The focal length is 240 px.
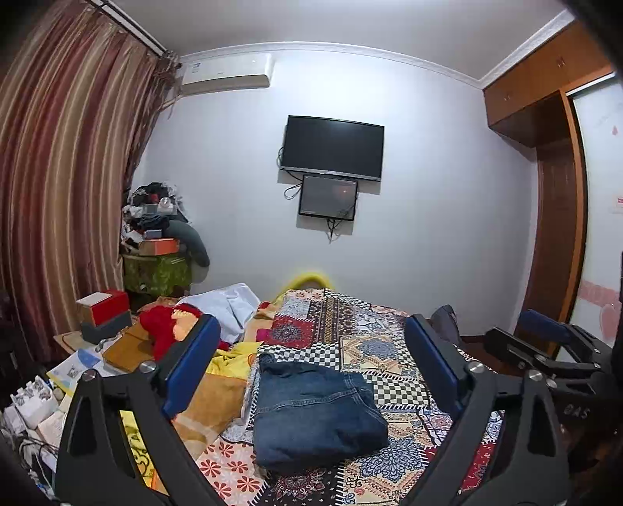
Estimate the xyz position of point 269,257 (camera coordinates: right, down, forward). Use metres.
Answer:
(-0.325, 0.059, 1.831)

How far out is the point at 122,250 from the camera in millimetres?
1449

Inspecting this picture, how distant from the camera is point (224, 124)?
175.4 cm

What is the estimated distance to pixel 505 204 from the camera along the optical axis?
160.9cm

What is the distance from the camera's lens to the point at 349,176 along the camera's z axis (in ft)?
5.46

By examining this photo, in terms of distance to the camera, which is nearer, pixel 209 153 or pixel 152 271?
pixel 152 271

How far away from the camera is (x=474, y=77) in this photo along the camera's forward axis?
1458mm

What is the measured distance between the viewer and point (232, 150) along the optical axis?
177.2 cm

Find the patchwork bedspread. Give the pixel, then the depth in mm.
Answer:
(374, 346), 686 mm

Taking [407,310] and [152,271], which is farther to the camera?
[407,310]

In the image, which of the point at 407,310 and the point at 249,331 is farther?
the point at 407,310

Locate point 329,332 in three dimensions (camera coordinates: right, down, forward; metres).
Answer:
(0.061, 0.288, 0.794)

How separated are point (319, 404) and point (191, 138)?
2.19m

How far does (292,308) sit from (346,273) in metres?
0.92

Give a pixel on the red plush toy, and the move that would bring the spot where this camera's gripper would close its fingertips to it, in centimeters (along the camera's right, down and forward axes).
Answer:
(168, 323), offset (-49.1, 21.7, 55.4)

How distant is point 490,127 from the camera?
154.4 centimetres

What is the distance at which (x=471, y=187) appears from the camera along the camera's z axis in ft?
5.34

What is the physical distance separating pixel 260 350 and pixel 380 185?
1481mm

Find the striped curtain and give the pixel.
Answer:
(58,175)

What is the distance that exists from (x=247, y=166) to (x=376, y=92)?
1249mm
